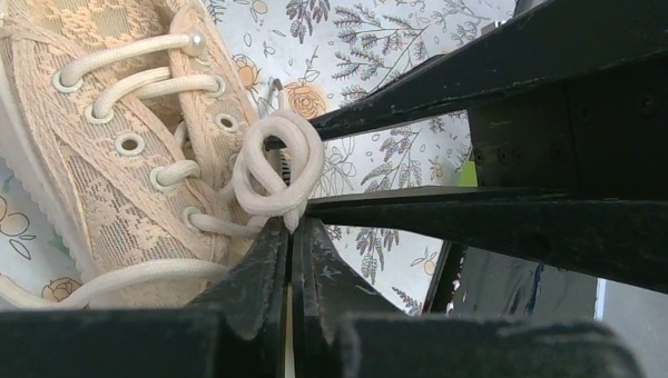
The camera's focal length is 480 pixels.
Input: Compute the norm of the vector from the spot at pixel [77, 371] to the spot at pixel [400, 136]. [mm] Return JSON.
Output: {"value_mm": 280}
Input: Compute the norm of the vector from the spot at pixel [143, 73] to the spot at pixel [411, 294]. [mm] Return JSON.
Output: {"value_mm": 182}
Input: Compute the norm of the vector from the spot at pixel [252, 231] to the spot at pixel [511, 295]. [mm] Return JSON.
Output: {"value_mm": 216}
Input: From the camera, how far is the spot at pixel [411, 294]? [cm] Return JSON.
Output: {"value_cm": 26.9}
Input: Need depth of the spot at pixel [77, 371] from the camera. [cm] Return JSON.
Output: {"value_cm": 3.0}
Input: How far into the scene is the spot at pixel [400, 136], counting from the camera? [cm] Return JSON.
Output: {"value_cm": 30.0}
